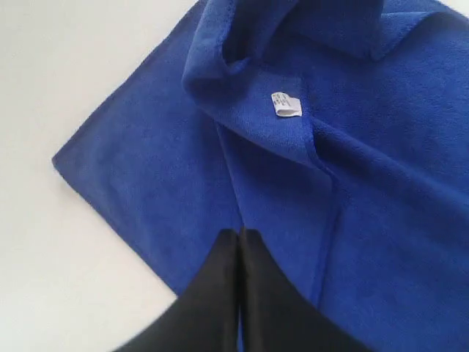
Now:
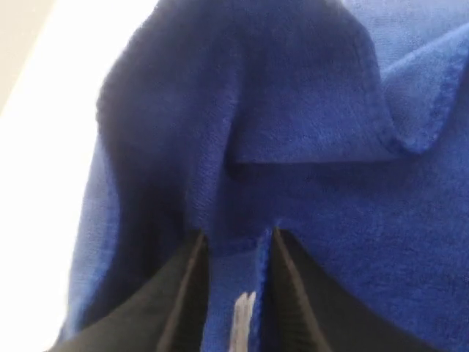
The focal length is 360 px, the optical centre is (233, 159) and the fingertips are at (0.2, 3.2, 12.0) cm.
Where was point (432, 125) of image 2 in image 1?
[385, 50]
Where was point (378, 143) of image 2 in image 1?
[362, 48]
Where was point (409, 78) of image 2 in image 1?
[386, 24]
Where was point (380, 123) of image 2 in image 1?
[368, 40]
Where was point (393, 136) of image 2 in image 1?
[369, 48]
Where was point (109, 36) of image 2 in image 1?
out of view
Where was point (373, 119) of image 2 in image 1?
[366, 36]
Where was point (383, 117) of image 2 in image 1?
[371, 38]
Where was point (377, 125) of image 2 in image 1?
[366, 40]
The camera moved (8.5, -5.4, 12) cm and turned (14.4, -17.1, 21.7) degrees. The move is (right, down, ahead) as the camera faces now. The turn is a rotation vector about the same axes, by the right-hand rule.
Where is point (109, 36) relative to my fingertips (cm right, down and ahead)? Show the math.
Same point in image 1: out of view, so can't triangulate
Depth ≈ 29.5 cm
Right of the camera ≈ -10.0 cm
Down from the camera ≈ -10.0 cm
Offset = (right, down, depth) - fingertips = (-10.0, -10.0, 29.5) - (0.2, 3.2, 12.0) = (-10.2, -13.2, 17.5) cm
Is that point where the fingertips would close? no
